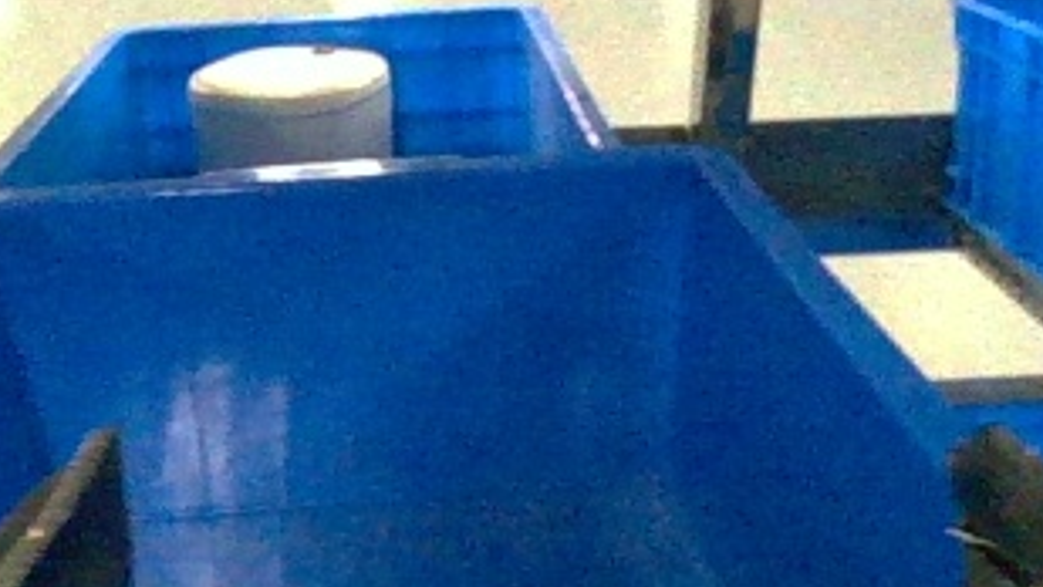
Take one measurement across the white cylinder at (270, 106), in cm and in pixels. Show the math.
Physical size ~ 13.8 cm
Opposite edges: (194, 112), (393, 97)
Apparent size = sqrt((393 - 194)**2 + (112 - 97)**2) = 200 px
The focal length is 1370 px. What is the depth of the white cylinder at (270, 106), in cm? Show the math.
Distance from the camera = focal length * physical size / apparent size = 1370 * 13.8 / 200 = 94.5 cm
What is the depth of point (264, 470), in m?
0.66
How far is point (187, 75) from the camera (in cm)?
103.1
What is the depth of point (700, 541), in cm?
61.7
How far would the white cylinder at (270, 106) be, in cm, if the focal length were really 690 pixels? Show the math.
Distance from the camera = focal length * physical size / apparent size = 690 * 13.8 / 200 = 47.6 cm
